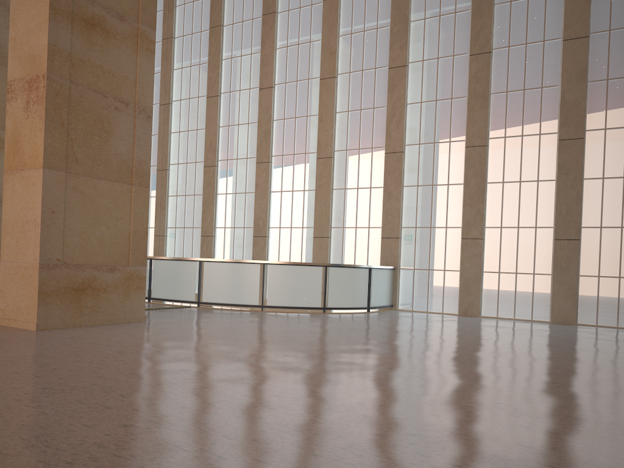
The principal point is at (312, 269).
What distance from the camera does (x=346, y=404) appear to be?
6435mm

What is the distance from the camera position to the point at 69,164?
40.1 feet

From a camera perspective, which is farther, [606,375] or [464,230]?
[464,230]

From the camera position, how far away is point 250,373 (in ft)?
26.5

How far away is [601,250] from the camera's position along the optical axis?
1837 cm

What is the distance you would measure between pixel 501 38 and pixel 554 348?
13.1 metres

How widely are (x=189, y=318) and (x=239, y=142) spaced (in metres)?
13.2

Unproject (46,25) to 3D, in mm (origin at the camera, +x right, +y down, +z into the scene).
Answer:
(-5753, -5266, 11664)

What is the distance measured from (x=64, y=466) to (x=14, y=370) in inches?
161

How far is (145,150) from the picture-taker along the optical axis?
14.1 meters

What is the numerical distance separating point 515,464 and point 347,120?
66.9ft

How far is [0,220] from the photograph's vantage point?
57.3ft

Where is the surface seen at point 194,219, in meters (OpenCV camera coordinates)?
(-6.03, -2.55, 27.71)

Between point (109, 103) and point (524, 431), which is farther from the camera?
point (109, 103)

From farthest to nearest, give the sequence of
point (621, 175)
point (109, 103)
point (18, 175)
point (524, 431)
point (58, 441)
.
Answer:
point (621, 175) → point (109, 103) → point (18, 175) → point (524, 431) → point (58, 441)

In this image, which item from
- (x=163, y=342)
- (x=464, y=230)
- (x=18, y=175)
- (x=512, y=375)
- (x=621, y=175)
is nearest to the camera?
(x=512, y=375)

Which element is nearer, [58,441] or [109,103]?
[58,441]

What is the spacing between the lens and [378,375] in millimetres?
8341

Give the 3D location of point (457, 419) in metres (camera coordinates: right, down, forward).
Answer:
(1.62, 1.67, 6.00)

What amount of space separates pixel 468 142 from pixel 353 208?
17.7 ft

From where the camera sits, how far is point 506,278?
785 inches

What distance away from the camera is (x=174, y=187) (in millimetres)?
28446

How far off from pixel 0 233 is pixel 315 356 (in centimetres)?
1298
